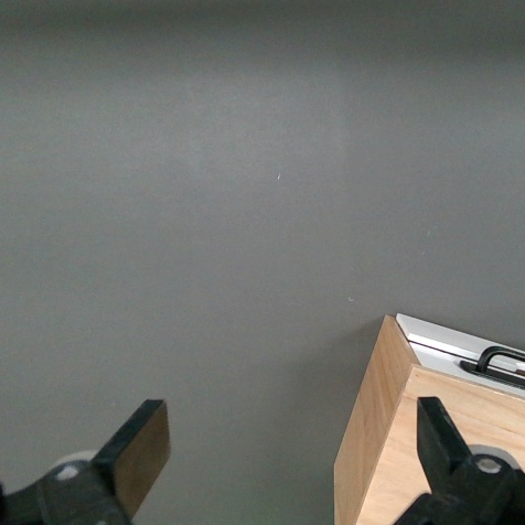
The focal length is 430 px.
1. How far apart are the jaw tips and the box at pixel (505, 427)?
approx 34.3 centimetres
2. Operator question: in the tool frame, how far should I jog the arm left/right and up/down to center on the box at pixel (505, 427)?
right by 19.5 centimetres, down by 12.4 centimetres
